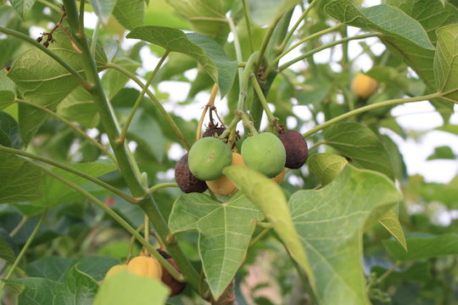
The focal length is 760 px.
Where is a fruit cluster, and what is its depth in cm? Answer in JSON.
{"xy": [251, 155], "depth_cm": 42.6}
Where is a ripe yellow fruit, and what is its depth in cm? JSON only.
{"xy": [224, 180], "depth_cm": 45.8}
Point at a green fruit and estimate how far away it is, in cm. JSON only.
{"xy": [265, 153], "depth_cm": 42.2}
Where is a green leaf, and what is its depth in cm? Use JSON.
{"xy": [270, 209], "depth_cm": 37.1}
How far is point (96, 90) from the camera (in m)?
0.452
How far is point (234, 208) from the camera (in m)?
0.443
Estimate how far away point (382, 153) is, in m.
0.590
